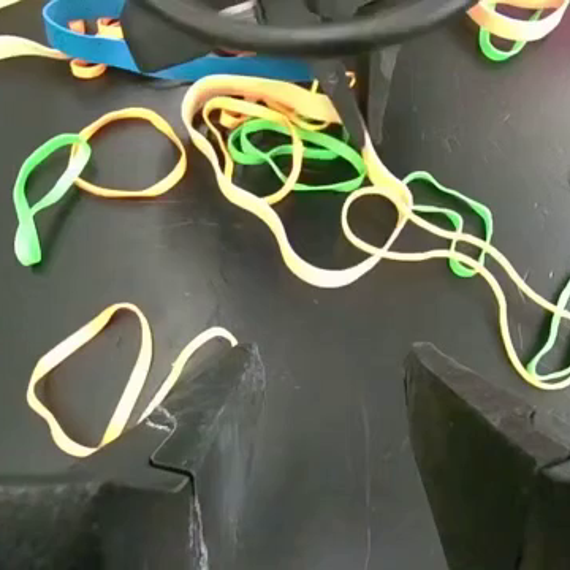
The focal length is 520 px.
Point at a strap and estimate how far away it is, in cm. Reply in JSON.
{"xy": [78, 339], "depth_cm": 23.3}
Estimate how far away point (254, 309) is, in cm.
24.8
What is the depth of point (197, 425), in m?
0.069
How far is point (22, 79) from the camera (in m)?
0.293
